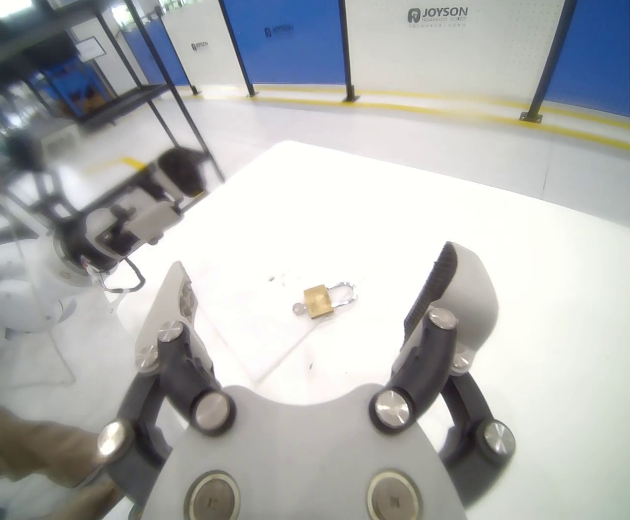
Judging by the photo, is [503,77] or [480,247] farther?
[503,77]

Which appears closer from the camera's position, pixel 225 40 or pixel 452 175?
pixel 452 175

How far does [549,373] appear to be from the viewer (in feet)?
0.781

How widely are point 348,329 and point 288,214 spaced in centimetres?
26.7

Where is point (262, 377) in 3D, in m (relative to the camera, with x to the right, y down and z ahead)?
(-0.059, 0.162, 0.299)

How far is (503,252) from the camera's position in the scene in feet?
1.094

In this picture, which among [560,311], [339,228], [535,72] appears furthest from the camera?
[535,72]

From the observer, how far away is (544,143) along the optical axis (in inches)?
51.83

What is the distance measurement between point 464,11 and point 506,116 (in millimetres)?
734

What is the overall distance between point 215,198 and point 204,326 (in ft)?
1.123

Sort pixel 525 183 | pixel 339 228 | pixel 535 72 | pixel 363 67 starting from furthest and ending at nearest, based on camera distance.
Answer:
pixel 363 67
pixel 535 72
pixel 525 183
pixel 339 228

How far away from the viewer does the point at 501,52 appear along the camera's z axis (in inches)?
55.31

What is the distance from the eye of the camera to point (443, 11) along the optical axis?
1436 millimetres

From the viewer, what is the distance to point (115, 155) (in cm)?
242.9

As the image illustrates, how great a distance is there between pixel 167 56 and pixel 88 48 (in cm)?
119.0

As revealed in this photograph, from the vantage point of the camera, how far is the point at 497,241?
1.141 ft

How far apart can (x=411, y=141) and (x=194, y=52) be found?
2.829m

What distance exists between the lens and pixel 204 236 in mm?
500

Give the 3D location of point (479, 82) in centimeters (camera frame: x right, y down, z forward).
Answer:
(124.0, -122.2, 160.9)

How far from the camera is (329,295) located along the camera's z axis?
0.348 meters

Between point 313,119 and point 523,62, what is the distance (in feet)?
5.118

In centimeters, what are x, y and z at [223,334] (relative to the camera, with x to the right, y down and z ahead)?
(-12.6, 12.4, 34.8)
